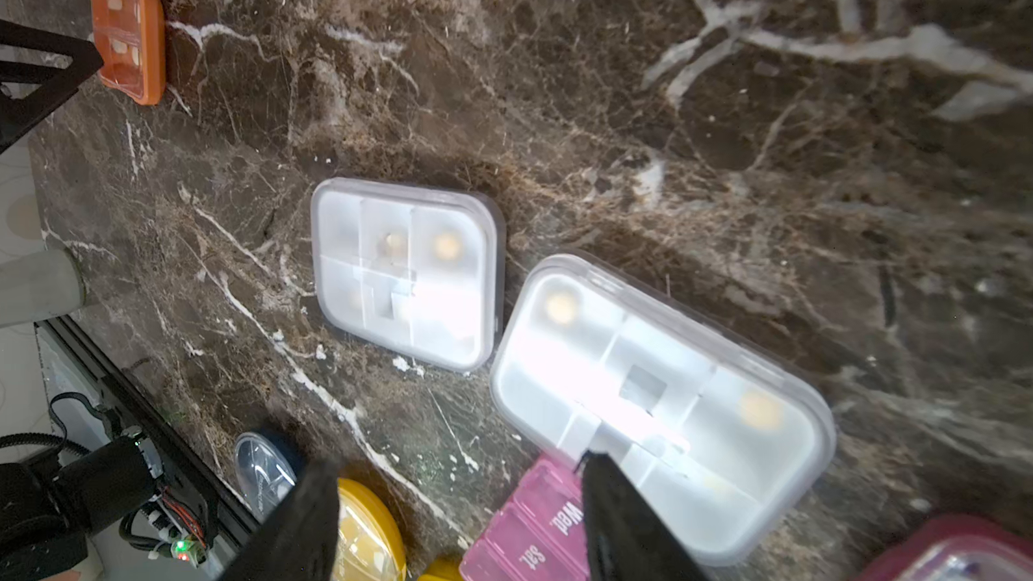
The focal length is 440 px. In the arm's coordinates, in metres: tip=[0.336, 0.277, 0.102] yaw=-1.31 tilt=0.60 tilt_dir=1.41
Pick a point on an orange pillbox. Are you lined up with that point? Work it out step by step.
Orange pillbox: pixel (126, 8)
Going straight down, the gripper lands at: (569, 343)
Error right in the picture ≈ -0.284 m
Error up in the picture ≈ 0.133 m
Picture right, in the arm's axes = (cos(yaw), sin(yaw)) = (cos(-1.31), sin(-1.31)) = (0.258, -0.966)
Picture up, in the arm's axes = (-sin(yaw), cos(yaw)) = (0.966, 0.258)
Move = error right × picture right + error up × picture up = -0.284 × (0.258, -0.966) + 0.133 × (0.966, 0.258) = (0.055, 0.309) m
New position = tip + move = (0.336, 0.277) + (0.055, 0.309) = (0.391, 0.586) m
Distance to move = √(0.055² + 0.309²) = 0.314 m
Lined up (within 0.02 m)? 0.314 ≥ 0.02, so no
